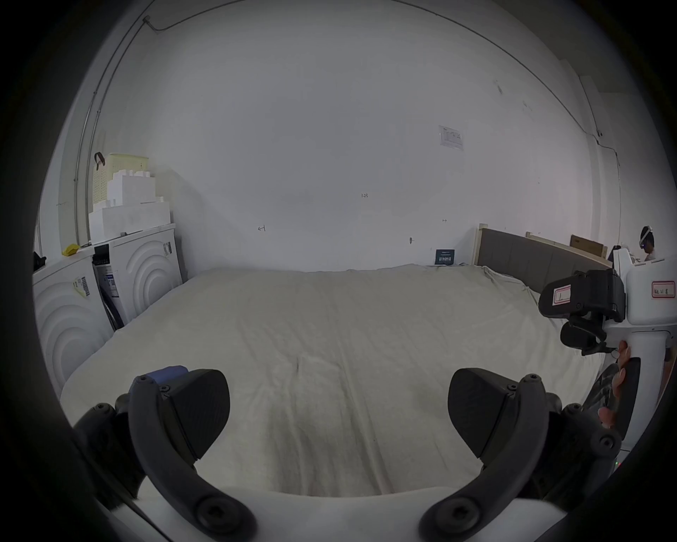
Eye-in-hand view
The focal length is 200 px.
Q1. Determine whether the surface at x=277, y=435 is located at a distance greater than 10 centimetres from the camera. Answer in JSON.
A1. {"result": true}

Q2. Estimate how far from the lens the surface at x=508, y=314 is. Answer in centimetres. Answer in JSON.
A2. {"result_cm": 63.9}

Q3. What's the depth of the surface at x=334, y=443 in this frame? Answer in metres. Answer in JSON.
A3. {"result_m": 0.275}

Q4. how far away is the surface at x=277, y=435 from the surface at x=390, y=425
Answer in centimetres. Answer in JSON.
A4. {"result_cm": 21.8}

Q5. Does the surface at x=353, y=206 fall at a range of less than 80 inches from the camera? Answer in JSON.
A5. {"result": true}

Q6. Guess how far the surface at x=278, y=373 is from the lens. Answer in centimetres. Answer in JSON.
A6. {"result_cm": 43.3}

